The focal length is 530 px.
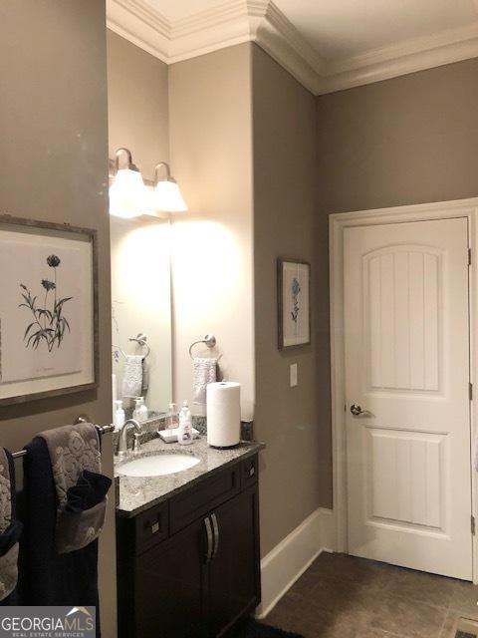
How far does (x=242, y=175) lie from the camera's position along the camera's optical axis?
8.48 feet

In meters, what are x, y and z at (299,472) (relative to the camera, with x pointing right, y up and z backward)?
(0.35, -0.88, -3.04)

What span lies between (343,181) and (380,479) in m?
1.79

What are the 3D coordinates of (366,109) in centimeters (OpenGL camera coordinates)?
(75, 123, -311)

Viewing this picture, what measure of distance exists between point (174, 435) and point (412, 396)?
1.38 meters

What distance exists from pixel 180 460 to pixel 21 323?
118 cm

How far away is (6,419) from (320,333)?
2.17 metres

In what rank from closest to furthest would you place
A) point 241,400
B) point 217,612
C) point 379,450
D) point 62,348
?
point 62,348, point 217,612, point 241,400, point 379,450

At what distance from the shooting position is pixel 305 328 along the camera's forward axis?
121 inches

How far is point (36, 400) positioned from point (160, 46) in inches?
79.6

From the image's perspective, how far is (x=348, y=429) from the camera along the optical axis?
3205mm

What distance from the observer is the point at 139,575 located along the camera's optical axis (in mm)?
1813

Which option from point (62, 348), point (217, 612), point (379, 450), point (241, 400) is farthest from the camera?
point (379, 450)

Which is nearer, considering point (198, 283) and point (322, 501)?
point (198, 283)

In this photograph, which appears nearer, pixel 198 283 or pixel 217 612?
pixel 217 612

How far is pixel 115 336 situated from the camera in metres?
2.52

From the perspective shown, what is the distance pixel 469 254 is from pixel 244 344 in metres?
1.33

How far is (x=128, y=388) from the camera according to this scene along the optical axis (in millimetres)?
2586

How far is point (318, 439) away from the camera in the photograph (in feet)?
10.8

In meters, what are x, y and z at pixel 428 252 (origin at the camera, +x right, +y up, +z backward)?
(1.06, 0.37, -2.96)

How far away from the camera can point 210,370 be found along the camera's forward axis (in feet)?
8.61

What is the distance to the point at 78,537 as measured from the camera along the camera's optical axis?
4.65 feet
